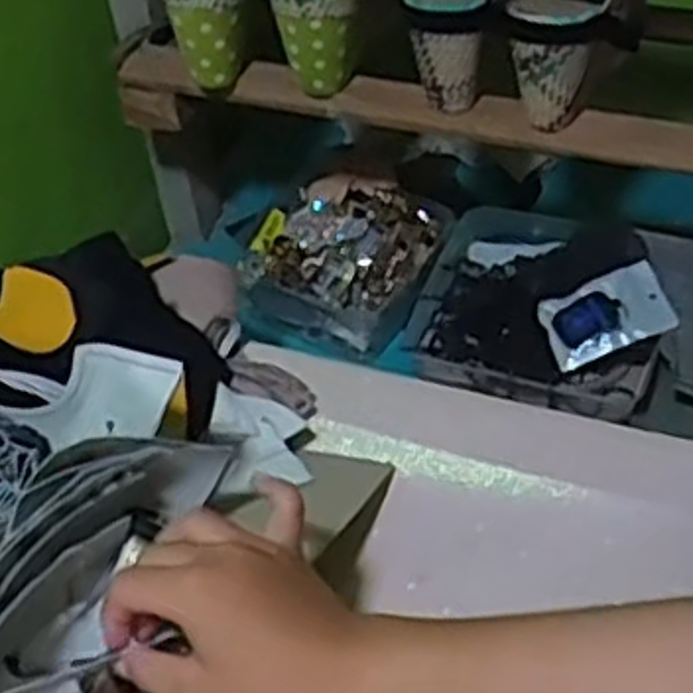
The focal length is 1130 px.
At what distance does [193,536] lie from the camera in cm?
52.0

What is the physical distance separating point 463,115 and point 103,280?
0.28m

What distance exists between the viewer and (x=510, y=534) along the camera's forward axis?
2.268 ft

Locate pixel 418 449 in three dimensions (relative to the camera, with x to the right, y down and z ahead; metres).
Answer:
(0.048, 0.068, 0.744)

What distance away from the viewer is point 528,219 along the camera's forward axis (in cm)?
99.9

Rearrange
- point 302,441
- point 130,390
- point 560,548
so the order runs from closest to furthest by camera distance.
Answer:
point 130,390
point 560,548
point 302,441

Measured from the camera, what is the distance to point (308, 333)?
0.98m

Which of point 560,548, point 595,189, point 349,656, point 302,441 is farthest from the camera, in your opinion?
point 595,189

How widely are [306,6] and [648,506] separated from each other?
396 millimetres

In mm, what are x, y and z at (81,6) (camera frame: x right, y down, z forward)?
(-213, -273, 909)

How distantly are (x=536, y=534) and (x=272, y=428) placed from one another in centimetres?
17.9

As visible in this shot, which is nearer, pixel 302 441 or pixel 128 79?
pixel 302 441

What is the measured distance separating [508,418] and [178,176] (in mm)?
454

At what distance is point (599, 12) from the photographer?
2.335ft

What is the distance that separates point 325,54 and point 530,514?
0.35 metres

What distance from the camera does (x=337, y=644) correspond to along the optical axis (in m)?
0.47

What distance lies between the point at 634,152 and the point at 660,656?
41.9 centimetres

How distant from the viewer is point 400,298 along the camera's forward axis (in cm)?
95.6

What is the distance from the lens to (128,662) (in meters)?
0.51

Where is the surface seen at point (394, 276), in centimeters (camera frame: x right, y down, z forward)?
(4.1, -6.0, 96.5)

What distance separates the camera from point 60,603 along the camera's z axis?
0.55 metres

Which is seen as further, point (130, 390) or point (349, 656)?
point (130, 390)

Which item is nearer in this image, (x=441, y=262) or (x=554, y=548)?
(x=554, y=548)
